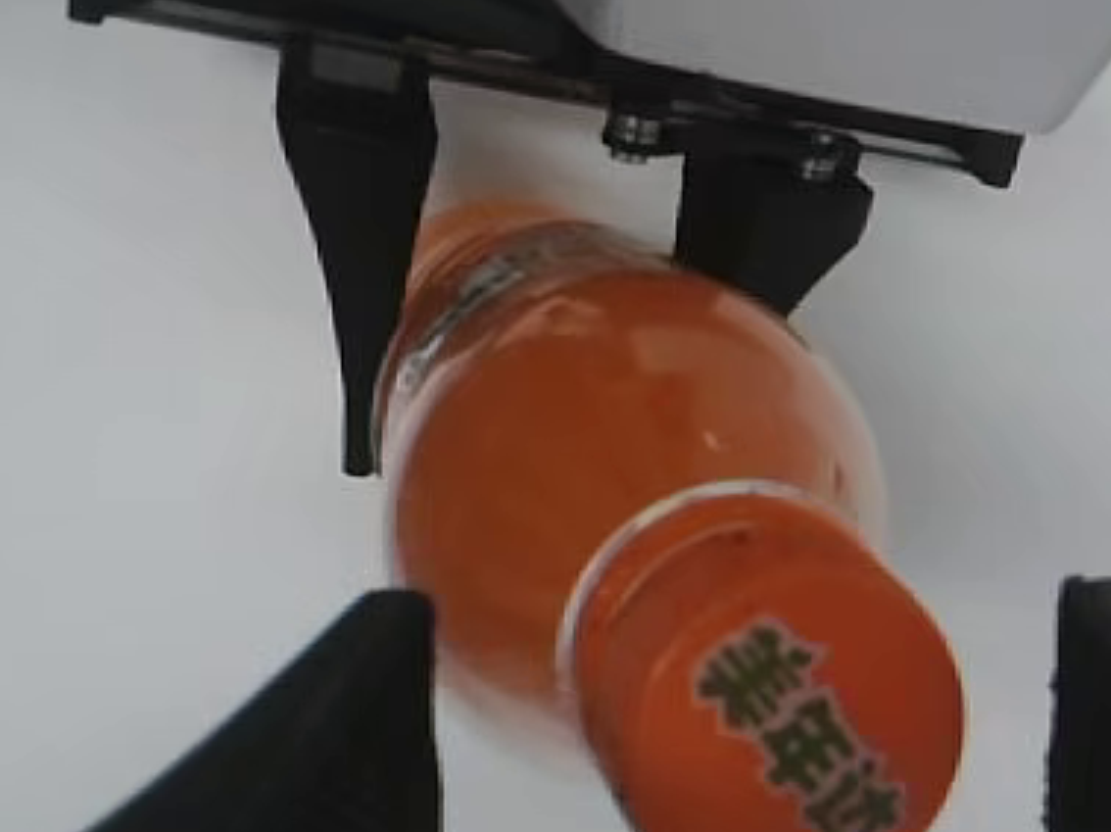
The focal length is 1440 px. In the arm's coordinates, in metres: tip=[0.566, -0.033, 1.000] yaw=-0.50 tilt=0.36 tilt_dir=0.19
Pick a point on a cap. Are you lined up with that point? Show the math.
Cap: at (780, 733)
Where the gripper would land: (756, 700)
Offset right in the picture ~ 0.000 m
Offset up in the picture ~ 0.000 m
Picture right, in the arm's axes = (cos(yaw), sin(yaw)) = (cos(-0.50), sin(-0.50)) = (0.878, -0.479)
Picture up, in the arm's axes = (-sin(yaw), cos(yaw)) = (0.479, 0.878)
Move = offset right * picture right + offset up * picture up = 0.000 * (0.878, -0.479) + 0.000 * (0.479, 0.878) = (0.000, 0.000) m
Goal = tip + move = (0.566, -0.033) + (0.000, 0.000) = (0.566, -0.033) m
Distance to move = sqrt(0.000**2 + 0.000**2) = 0.000 m
Lined up (within 0.02 m)? 0.000 < 0.02, so yes
